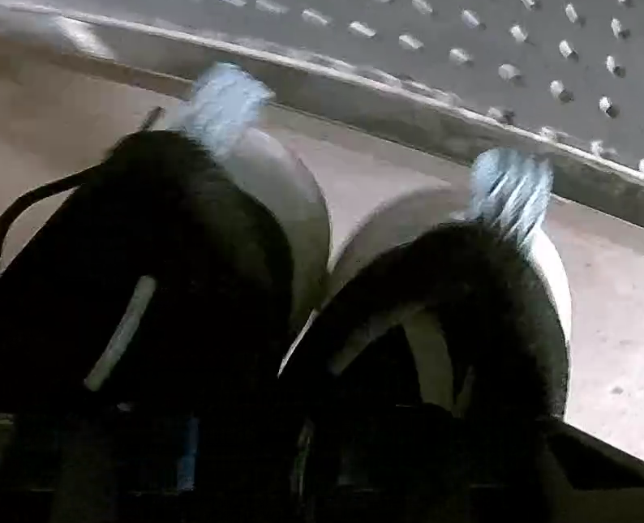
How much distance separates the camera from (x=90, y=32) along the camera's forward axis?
284mm

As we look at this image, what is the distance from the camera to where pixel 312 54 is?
0.263 meters

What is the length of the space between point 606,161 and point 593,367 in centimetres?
9.3

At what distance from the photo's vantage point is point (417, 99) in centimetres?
24.7

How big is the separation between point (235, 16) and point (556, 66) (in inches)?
6.03

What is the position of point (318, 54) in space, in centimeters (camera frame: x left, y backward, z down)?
(0.1, -26.3, -9.2)

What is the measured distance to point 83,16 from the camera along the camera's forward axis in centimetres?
28.5

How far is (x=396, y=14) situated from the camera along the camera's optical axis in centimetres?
26.6

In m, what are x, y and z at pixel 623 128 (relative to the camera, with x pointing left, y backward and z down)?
(-0.134, -0.240, -0.056)

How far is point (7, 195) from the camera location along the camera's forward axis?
12.48 inches

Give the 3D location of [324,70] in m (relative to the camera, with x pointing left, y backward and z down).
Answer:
(-0.002, -0.257, -0.083)

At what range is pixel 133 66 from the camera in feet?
0.945

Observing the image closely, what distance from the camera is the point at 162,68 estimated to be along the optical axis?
0.283 meters

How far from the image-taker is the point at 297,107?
26.6 cm
